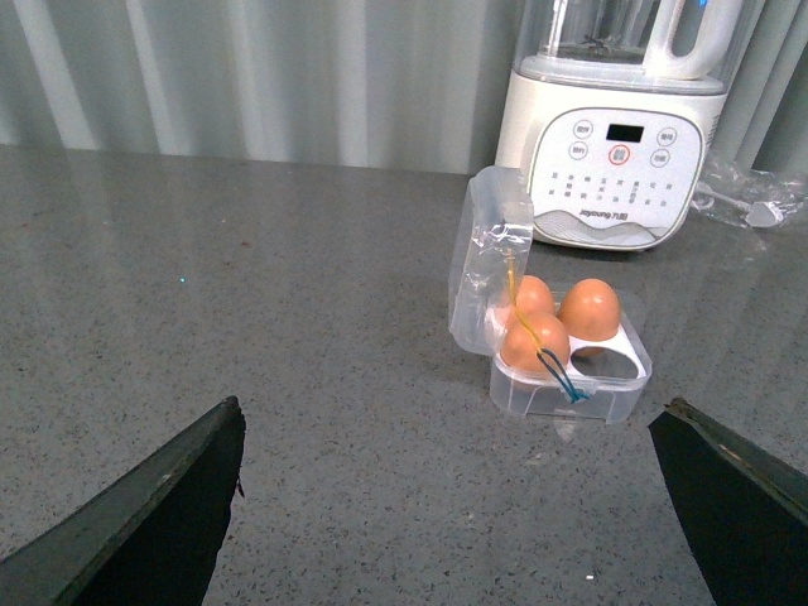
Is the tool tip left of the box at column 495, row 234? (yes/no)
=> yes
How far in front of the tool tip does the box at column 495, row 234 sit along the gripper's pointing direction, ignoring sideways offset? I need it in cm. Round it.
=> 17 cm ahead.
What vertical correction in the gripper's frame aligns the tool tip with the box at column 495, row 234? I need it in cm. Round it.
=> Move the gripper 3 cm down.
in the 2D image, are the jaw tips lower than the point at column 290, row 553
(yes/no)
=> No.
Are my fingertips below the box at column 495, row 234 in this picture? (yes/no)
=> Yes.
